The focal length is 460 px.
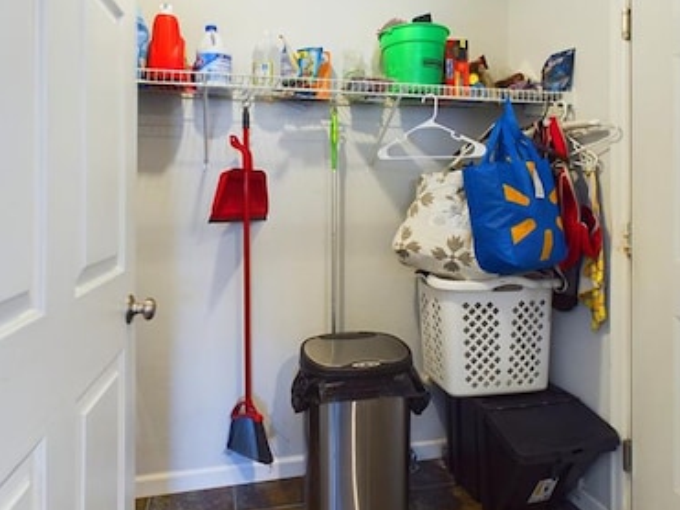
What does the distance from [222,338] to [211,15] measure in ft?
4.35

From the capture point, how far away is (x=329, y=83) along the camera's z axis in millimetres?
1657

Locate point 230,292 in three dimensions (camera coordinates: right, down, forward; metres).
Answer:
(-0.46, 0.14, 1.91)

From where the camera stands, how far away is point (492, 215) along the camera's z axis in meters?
1.45

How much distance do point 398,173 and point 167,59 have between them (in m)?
1.04

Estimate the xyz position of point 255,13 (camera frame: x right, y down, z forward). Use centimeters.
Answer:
(-35, -101, 180)

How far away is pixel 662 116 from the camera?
1.45 metres

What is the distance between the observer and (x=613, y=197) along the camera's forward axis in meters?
1.62

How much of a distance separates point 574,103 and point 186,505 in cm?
215

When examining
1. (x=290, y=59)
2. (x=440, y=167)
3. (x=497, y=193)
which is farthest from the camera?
(x=440, y=167)

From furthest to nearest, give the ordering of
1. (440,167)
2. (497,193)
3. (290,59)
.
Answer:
(440,167), (290,59), (497,193)

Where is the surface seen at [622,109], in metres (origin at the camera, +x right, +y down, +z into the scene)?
(0.96, -0.51, 1.57)

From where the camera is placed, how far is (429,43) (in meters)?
1.69

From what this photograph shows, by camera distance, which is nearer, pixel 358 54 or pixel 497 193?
pixel 497 193

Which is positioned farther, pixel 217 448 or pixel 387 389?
pixel 217 448

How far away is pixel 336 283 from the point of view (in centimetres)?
194

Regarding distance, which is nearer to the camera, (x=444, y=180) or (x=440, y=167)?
(x=444, y=180)

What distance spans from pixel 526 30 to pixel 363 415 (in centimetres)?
175

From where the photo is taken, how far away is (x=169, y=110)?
1.74 m

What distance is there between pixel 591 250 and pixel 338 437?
106cm

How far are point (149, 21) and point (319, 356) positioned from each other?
1450 millimetres

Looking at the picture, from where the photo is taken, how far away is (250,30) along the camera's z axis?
71.2 inches

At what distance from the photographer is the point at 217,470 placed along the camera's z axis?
6.46ft
